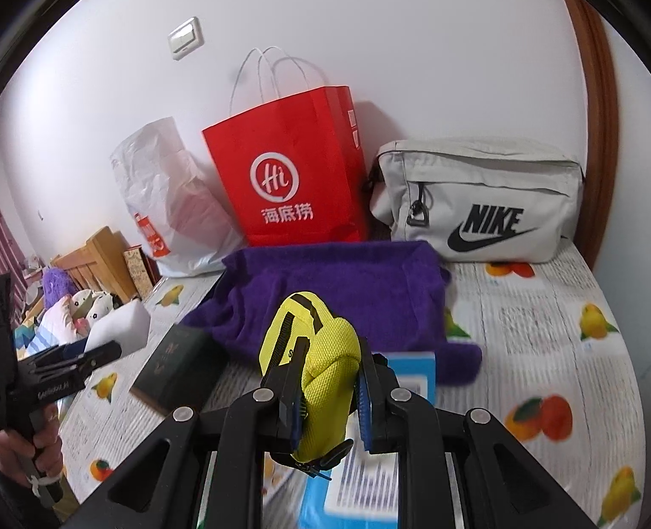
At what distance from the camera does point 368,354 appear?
0.102 meters.

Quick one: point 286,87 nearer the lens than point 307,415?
Nope.

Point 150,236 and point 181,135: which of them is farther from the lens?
Point 181,135.

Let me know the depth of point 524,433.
0.152 meters.

